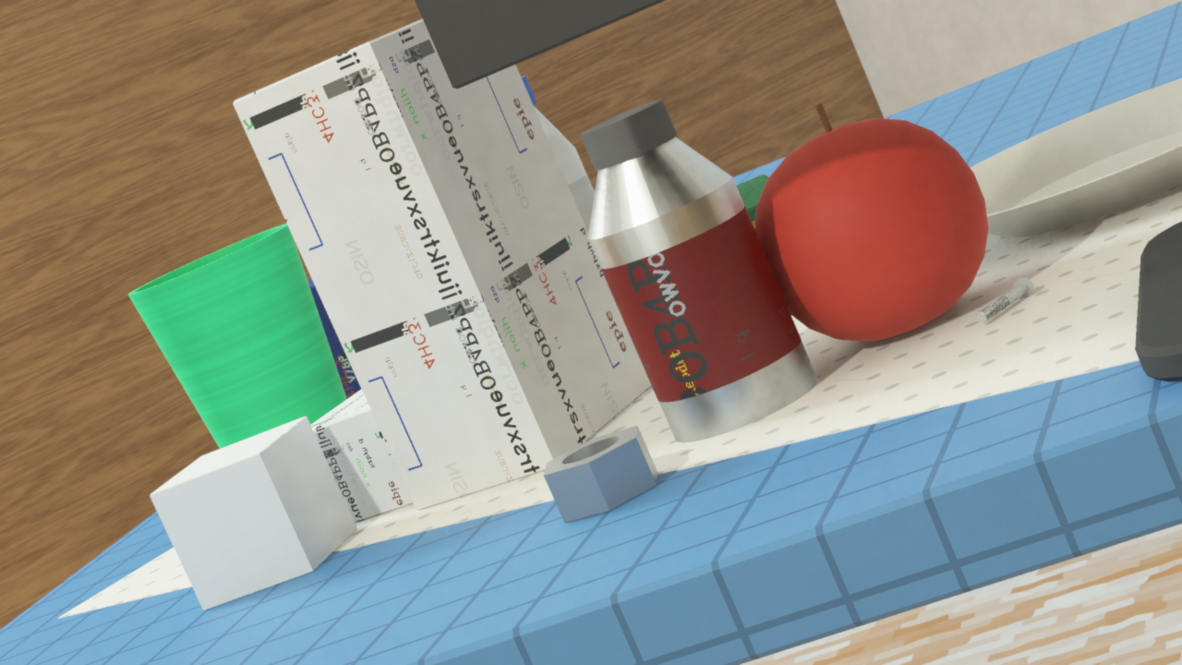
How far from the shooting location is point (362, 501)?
941 mm

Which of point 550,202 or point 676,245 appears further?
point 550,202

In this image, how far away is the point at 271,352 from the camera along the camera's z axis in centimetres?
103.8

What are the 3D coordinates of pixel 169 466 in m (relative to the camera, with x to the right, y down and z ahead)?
(-0.687, 0.219, 4.041)

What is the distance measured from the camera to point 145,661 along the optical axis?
33.89 inches

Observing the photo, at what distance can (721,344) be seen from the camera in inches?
32.03

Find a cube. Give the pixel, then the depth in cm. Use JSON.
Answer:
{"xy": [254, 513], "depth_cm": 88.8}

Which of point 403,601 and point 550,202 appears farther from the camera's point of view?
point 550,202

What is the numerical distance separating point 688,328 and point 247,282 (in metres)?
0.280

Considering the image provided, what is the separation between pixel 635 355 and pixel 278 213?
335.1cm

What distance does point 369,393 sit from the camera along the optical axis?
90.7cm

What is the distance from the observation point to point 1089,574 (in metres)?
2.795

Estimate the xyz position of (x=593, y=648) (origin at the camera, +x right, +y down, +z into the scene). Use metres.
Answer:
(0.001, 0.087, 0.682)

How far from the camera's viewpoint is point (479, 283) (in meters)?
0.877

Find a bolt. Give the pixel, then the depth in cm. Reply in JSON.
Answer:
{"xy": [1007, 299], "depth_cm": 81.8}

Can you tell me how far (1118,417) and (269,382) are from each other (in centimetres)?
48.5

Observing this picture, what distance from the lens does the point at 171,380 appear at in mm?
4069

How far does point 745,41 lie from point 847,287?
4.271 meters
